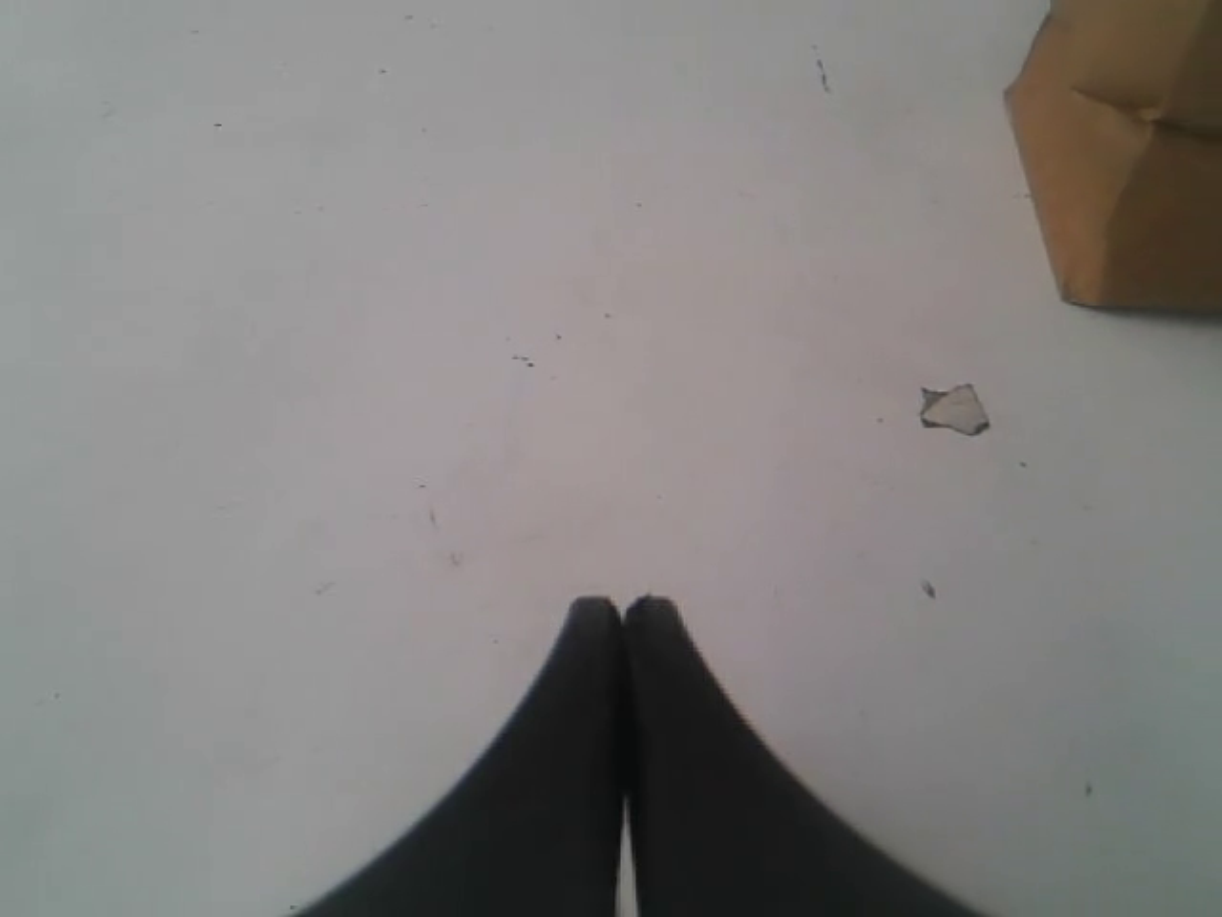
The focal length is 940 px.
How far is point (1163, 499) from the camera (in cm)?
29.2
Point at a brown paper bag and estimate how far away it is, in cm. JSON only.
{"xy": [1137, 182], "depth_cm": 30.4}
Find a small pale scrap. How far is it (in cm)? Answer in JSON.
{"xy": [955, 405], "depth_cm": 31.8}
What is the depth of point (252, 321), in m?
0.344
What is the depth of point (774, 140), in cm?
42.7
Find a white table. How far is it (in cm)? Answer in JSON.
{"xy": [384, 287], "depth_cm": 35.7}
